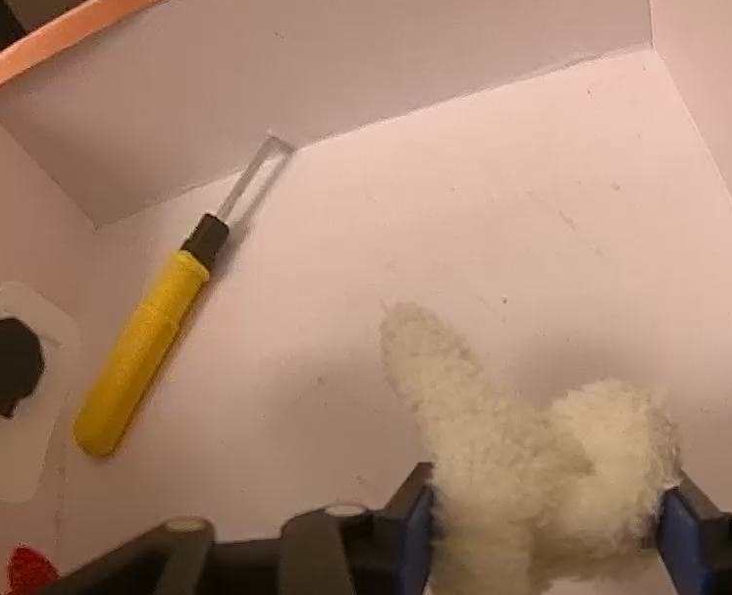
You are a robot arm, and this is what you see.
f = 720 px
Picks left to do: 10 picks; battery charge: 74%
depth of point column 270, row 284
Answer:
Approx. 30.9 centimeters
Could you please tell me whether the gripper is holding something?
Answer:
Yes, there is something held between the gripper's jaws.
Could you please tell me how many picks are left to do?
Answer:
There are 10 picks left to do.
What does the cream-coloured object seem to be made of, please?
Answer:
It seems to be made of a soft, fluffy, plush-like fabric.
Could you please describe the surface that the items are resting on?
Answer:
They are in a pale, shallow tray or box with raised sides.
Camera-to-point column 674, row 374 range?
Answer:
Approx. 22.0 centimeters
Tell me if the screwdriver at pixel column 144, row 357 is beyond 70 centimeters from the camera.
Answer:
No
